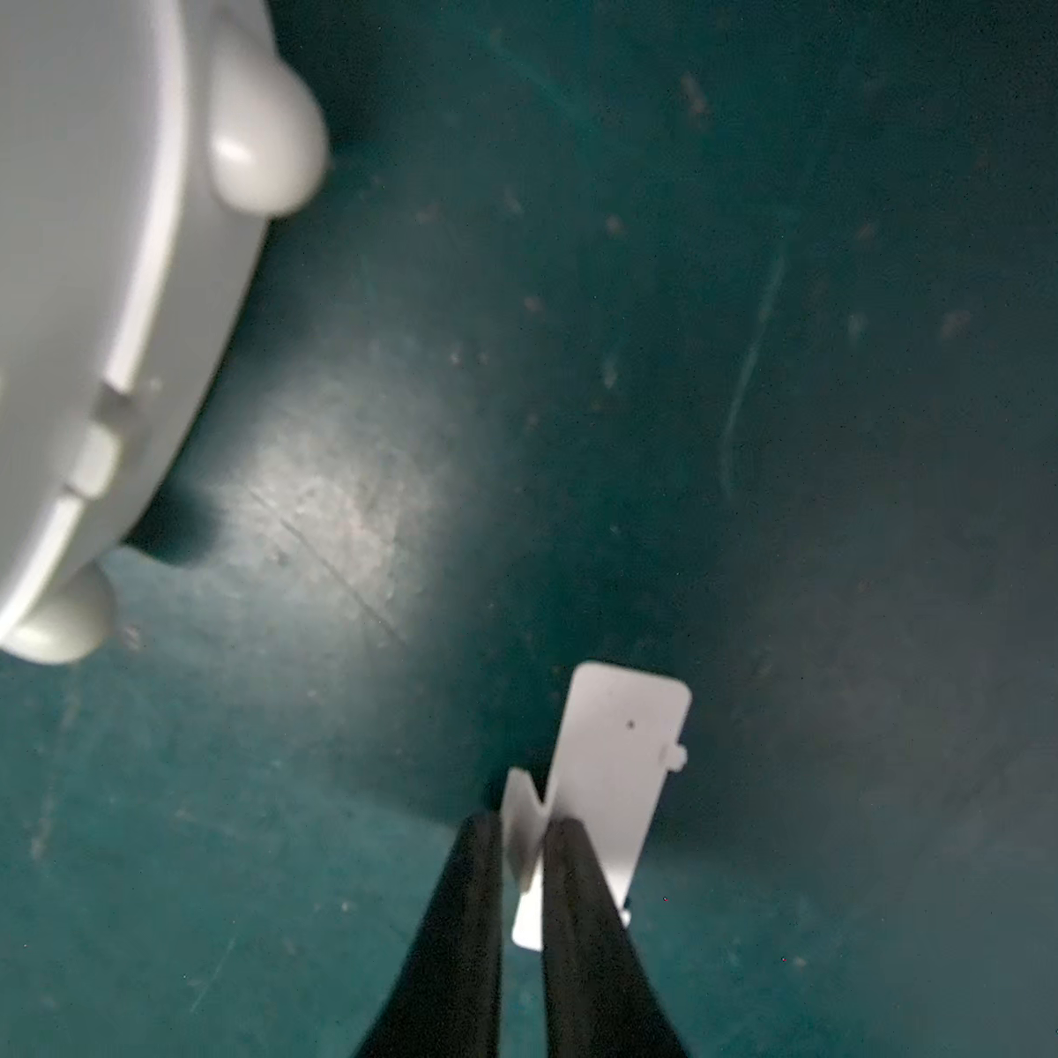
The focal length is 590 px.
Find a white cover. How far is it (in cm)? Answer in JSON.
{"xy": [620, 768], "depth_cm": 9.3}
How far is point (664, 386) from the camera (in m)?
0.07
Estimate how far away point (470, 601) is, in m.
0.09
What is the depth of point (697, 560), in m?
0.08
